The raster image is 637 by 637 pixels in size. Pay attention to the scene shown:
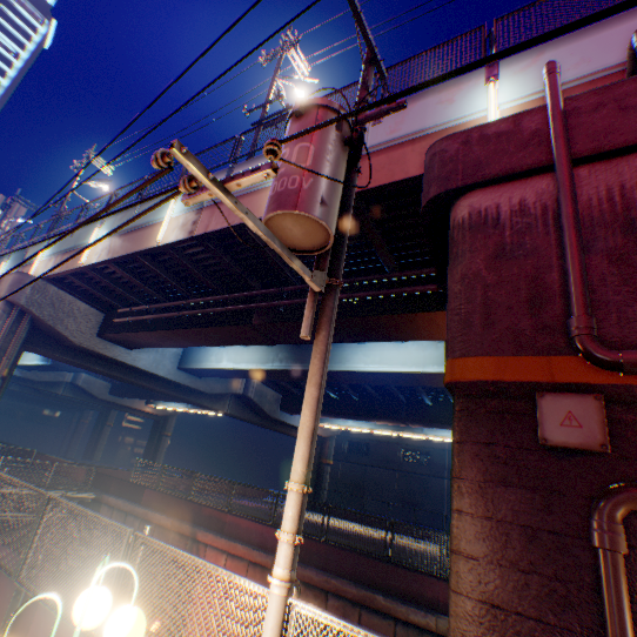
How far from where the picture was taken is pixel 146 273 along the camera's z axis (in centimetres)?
1519

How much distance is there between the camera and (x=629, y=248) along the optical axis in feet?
15.6

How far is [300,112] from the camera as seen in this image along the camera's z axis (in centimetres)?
417

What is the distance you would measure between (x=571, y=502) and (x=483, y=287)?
8.91 ft

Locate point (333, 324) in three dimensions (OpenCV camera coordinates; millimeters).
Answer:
(154, 67, 4400)

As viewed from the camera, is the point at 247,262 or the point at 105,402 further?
the point at 105,402

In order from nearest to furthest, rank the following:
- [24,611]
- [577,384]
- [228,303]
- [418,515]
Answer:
[577,384], [24,611], [228,303], [418,515]

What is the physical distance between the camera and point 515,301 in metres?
5.15

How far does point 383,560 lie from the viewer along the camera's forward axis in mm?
13221

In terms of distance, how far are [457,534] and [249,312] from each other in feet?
34.7

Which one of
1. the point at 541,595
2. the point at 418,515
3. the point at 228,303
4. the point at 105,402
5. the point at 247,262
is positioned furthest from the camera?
the point at 105,402

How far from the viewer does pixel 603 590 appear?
3528 millimetres

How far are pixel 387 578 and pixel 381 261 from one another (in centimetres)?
1042

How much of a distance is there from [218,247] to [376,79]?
665cm

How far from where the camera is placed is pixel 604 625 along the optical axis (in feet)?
11.3

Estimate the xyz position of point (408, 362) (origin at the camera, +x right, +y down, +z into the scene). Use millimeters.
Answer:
(3646, 1790, 15847)

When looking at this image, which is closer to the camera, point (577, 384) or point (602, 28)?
point (577, 384)

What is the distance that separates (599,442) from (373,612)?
38.5ft

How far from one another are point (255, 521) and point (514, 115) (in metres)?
16.4

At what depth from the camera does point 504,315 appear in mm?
5145

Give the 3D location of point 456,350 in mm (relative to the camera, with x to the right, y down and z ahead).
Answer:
(1879, 435, 5325)

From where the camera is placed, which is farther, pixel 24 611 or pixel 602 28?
pixel 602 28

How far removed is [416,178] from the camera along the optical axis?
7.97 m
